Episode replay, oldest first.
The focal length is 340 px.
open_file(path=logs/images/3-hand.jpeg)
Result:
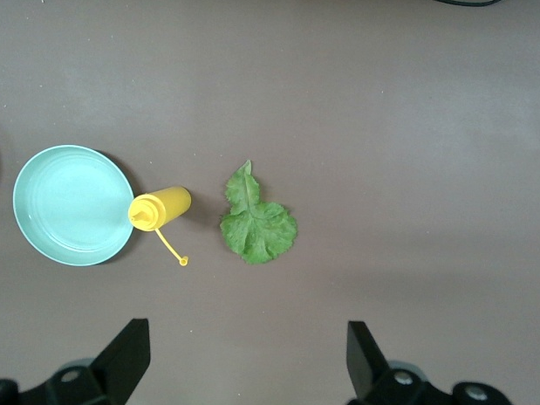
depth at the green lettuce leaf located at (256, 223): 22.0 in
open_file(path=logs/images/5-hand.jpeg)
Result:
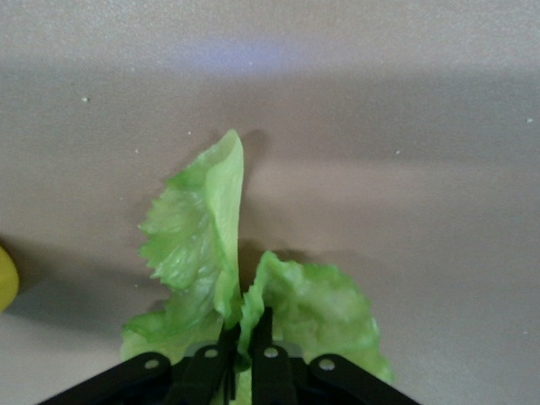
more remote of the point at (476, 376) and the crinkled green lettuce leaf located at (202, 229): The point at (476, 376)
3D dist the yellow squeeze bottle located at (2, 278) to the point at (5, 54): 3.6 in
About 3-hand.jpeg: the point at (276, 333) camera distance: 23.5 in
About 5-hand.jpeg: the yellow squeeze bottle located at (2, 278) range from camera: 5.8 in
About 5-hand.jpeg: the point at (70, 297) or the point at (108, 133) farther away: The point at (70, 297)
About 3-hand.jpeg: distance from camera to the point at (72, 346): 24.0 in
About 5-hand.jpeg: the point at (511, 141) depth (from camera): 4.9 in
